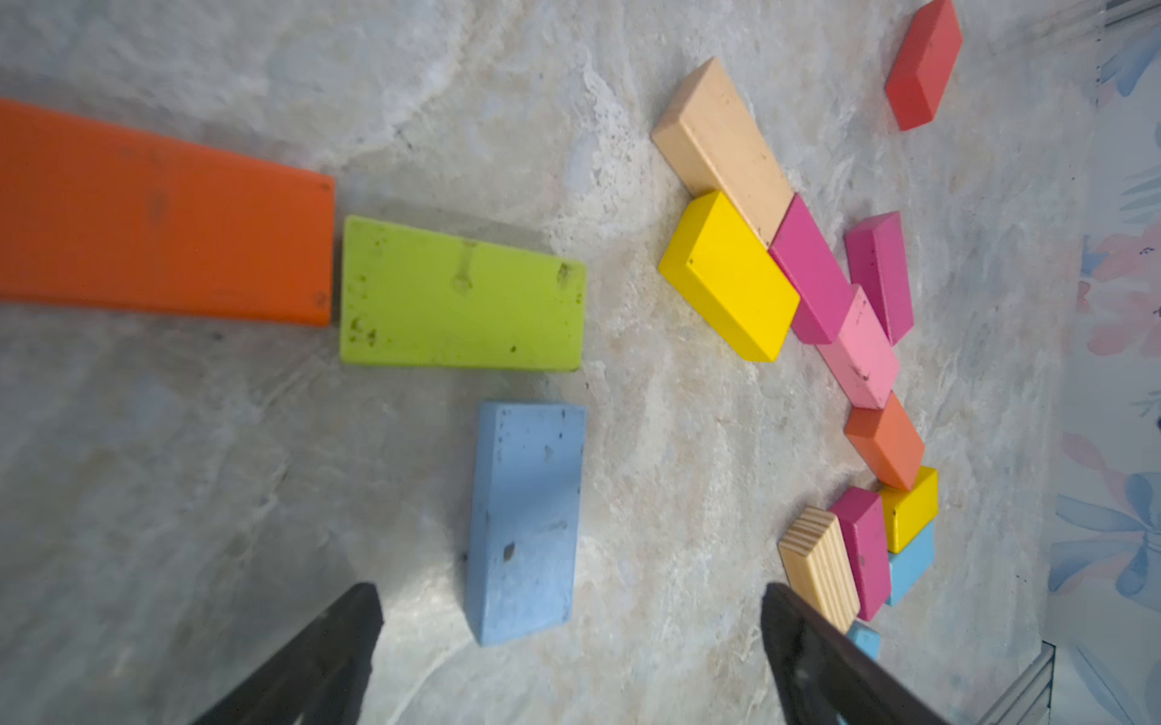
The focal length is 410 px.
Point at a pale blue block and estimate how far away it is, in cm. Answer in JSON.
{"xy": [528, 521], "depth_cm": 10.9}
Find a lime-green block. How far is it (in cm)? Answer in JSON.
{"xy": [462, 295], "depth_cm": 9.5}
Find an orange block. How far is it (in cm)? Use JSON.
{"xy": [156, 214], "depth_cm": 6.9}
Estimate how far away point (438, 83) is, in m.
0.103
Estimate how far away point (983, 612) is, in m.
0.352
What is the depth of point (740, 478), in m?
0.174
